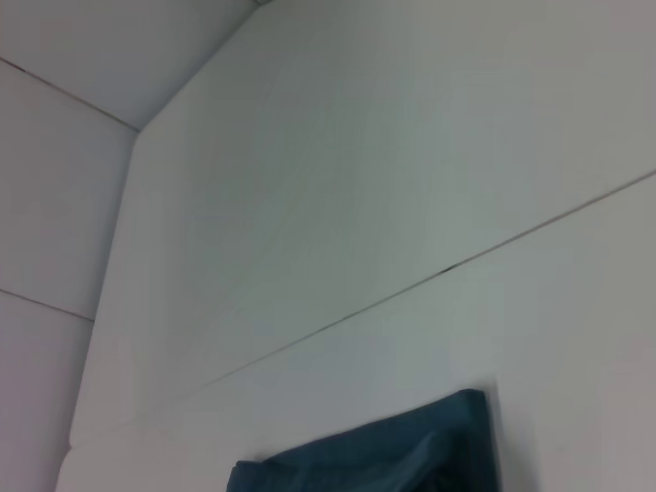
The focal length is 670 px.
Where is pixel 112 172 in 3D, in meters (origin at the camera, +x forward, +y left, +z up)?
(1.206, 0.382, 0.130)

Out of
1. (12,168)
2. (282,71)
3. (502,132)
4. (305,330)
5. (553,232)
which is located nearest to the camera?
(553,232)

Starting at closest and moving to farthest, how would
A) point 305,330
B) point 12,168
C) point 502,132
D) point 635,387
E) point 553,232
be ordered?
point 635,387 → point 553,232 → point 502,132 → point 305,330 → point 12,168

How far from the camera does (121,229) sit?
1.14 m

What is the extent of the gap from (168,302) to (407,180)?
0.42 meters

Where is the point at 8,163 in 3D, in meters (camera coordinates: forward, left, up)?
(1.084, 0.507, 0.131)

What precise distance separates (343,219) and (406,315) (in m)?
0.15

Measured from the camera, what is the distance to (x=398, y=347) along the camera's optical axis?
0.51 m

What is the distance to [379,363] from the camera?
521mm

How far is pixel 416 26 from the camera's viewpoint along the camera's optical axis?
664 mm

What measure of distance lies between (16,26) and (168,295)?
52.1 cm

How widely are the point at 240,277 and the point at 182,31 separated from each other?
0.50 meters

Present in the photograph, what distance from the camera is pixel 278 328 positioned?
2.137 feet

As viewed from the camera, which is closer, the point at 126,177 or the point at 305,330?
the point at 305,330

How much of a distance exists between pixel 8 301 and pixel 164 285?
0.27m

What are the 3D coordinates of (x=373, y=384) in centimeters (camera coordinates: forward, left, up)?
(51.8, -3.5, -10.7)

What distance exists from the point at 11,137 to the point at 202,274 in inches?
19.51

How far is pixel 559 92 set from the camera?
0.48 m

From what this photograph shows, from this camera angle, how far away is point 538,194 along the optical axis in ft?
1.52

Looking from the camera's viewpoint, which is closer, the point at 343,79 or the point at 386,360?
the point at 386,360

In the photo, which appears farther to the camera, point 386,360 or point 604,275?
point 386,360

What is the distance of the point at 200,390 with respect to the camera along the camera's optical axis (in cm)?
72.5

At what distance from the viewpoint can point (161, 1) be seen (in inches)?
39.90
